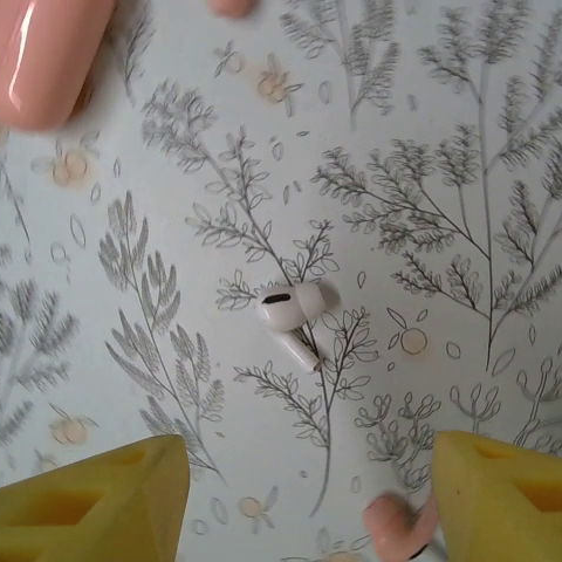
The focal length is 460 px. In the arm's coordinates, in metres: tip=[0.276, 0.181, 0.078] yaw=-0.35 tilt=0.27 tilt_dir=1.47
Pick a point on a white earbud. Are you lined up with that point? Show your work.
White earbud: at (286, 307)
Where the gripper would land: (320, 350)
Gap right in the image ~ -0.010 m
Gap up in the image ~ 0.019 m
Image right, in the arm's axes = (cos(yaw), sin(yaw)) = (cos(-0.35), sin(-0.35)) = (0.939, -0.343)
Image up, in the arm's axes = (-sin(yaw), cos(yaw)) = (0.343, 0.939)
Move = gap right * image right + gap up * image up = -0.010 * (0.939, -0.343) + 0.019 * (0.343, 0.939) = (-0.003, 0.021) m
New position = tip + move = (0.276, 0.181) + (-0.003, 0.021) = (0.273, 0.202) m
Distance to move = sqrt((-0.003)**2 + 0.021**2) = 0.021 m
Lined up (within 0.02 m)? 0.021 >= 0.02, so no
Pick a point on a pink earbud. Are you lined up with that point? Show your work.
Pink earbud: at (401, 533)
Where the gripper would land: (320, 350)
Gap right in the image ~ 0.028 m
Gap up in the image ~ -0.062 m
Image right, in the arm's axes = (cos(yaw), sin(yaw)) = (cos(-0.35), sin(-0.35)) = (0.939, -0.343)
Image up, in the arm's axes = (-sin(yaw), cos(yaw)) = (0.343, 0.939)
Move = gap right * image right + gap up * image up = 0.028 * (0.939, -0.343) + (-0.062) * (0.343, 0.939) = (0.005, -0.068) m
New position = tip + move = (0.276, 0.181) + (0.005, -0.068) = (0.281, 0.113) m
Distance to move = sqrt(0.005**2 + (-0.068)**2) = 0.068 m
Lined up (within 0.02 m)? 0.068 >= 0.02, so no
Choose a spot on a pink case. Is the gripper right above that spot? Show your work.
Pink case: at (13, 57)
Where the gripper would land: (320, 350)
Gap right in the image ~ -0.086 m
Gap up in the image ~ 0.094 m
Image right, in the arm's axes = (cos(yaw), sin(yaw)) = (cos(-0.35), sin(-0.35)) = (0.939, -0.343)
Image up, in the arm's axes = (-sin(yaw), cos(yaw)) = (0.343, 0.939)
Move = gap right * image right + gap up * image up = -0.086 * (0.939, -0.343) + 0.094 * (0.343, 0.939) = (-0.049, 0.118) m
New position = tip + move = (0.276, 0.181) + (-0.049, 0.118) = (0.227, 0.299) m
Distance to move = sqrt((-0.049)**2 + 0.118**2) = 0.128 m
Lined up (within 0.02 m)? 0.128 >= 0.02, so no
